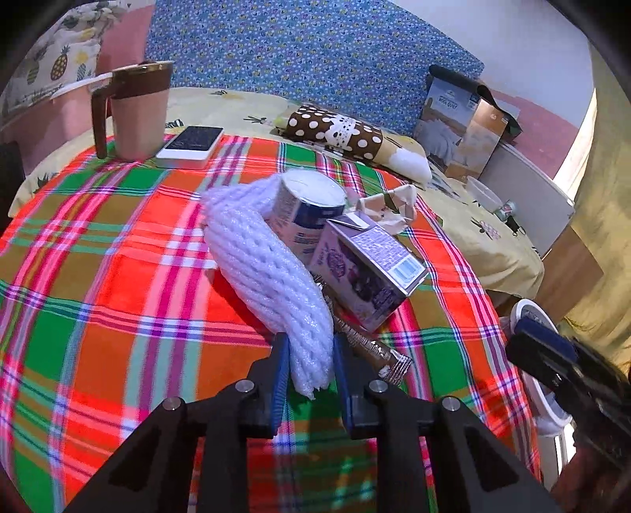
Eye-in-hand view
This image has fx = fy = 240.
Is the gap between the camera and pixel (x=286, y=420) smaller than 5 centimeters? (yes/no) No
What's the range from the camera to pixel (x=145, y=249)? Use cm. 15.1 centimeters
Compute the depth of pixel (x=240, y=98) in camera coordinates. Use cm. 87.4 centimeters
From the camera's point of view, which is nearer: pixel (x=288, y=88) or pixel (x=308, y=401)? Pixel (x=308, y=401)
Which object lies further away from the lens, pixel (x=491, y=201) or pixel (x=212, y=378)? Pixel (x=491, y=201)
